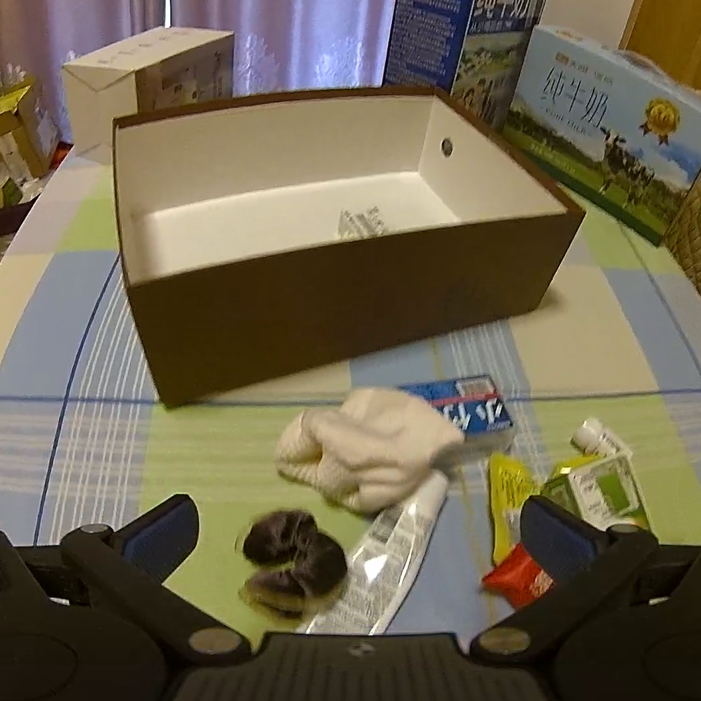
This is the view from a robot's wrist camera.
Operator: Between the blister pack @ [365, 221] and the open brown box @ [348, 318], what's closest to the camera? Answer in JSON.
Robot: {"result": "open brown box"}
Operator: Given the white carton @ [149, 79] and the dark scrunchie @ [286, 552], return the one farther from the camera. Answer in JSON.
Robot: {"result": "white carton"}
Operator: will need to grip the white cloth @ [368, 450], how wide is it
Measure in cm. Answer in JSON.
Robot: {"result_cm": 7.2}
Operator: How far is the yellow sachet @ [507, 497] from where the picture was taken, in cm? Answer in JSON.
Robot: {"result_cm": 31.6}
Operator: Which one's further back, the blue pack @ [474, 410] or the red sachet @ [520, 579]? Answer in JSON.
Robot: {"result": "blue pack"}
Operator: How long would a straight line from the tube @ [394, 556] to the red sachet @ [520, 579] be, in cm? Answer in JSON.
Robot: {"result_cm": 7.5}
